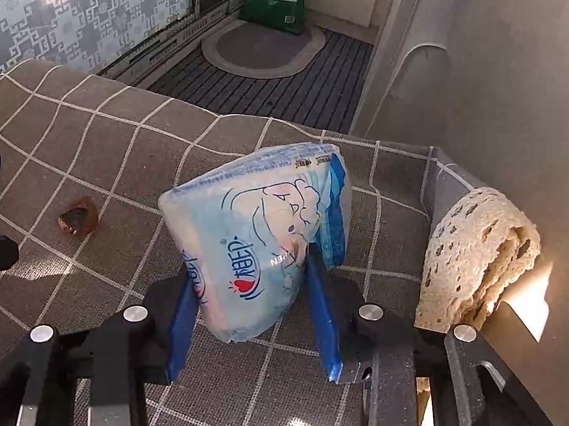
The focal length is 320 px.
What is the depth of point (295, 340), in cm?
11.3
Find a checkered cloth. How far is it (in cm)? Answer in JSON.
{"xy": [251, 419], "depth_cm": 9.2}
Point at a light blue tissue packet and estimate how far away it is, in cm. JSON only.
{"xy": [242, 225], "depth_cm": 10.2}
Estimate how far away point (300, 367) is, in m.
0.10
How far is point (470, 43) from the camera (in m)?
0.28
